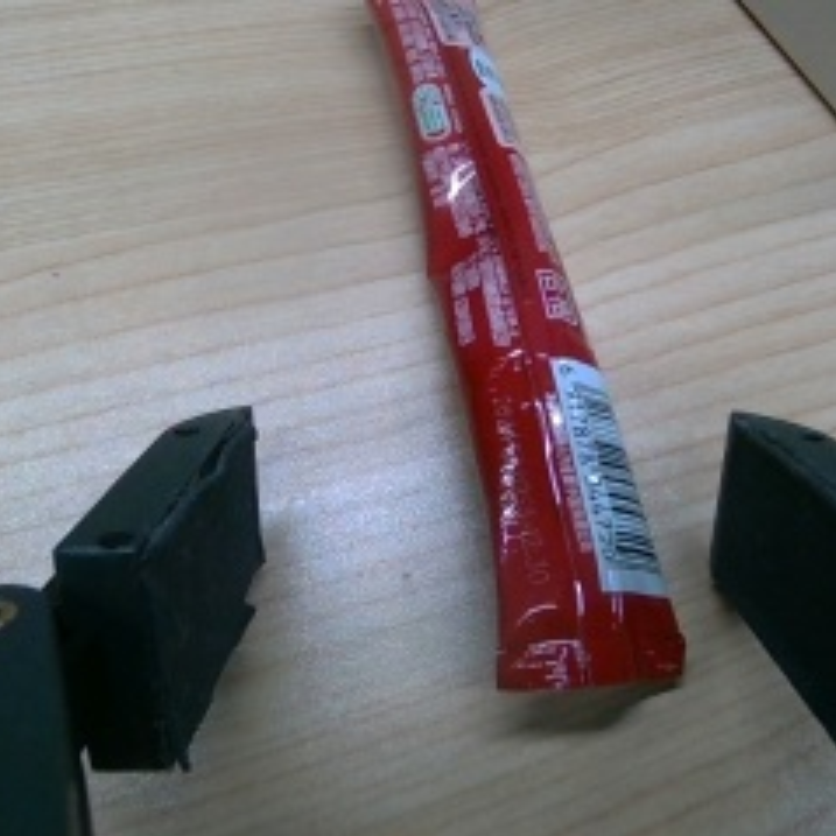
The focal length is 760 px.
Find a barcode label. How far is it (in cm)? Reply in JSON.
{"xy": [631, 571], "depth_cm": 9.5}
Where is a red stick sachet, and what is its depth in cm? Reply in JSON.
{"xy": [589, 627], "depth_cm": 9.1}
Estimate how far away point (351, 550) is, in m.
0.11
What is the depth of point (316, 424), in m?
0.12
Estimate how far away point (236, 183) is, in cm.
14.4
